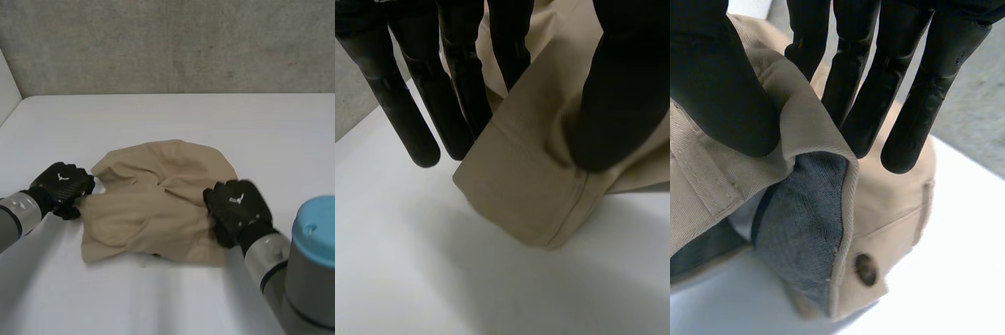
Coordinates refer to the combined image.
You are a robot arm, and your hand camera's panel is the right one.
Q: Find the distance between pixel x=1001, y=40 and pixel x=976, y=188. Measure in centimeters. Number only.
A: 32.2
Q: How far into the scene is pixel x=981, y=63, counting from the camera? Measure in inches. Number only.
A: 24.8
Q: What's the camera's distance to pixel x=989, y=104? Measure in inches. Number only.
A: 25.1
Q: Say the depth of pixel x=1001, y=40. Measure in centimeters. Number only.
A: 60.4
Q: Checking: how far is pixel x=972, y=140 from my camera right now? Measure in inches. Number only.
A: 26.3
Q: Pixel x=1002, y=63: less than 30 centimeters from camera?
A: no
